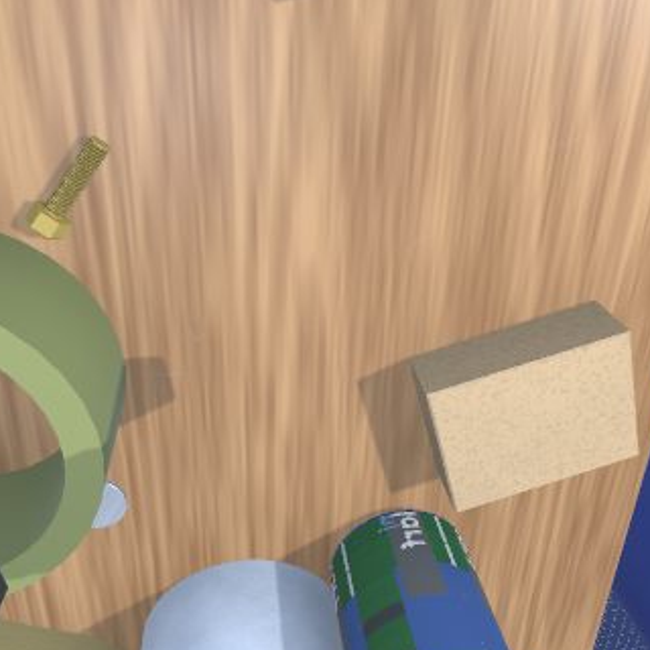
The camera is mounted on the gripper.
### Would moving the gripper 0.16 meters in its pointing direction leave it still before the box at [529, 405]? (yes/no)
no

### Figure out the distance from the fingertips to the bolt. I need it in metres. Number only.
0.135

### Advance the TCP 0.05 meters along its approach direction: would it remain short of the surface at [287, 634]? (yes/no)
yes

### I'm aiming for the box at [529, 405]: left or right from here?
right

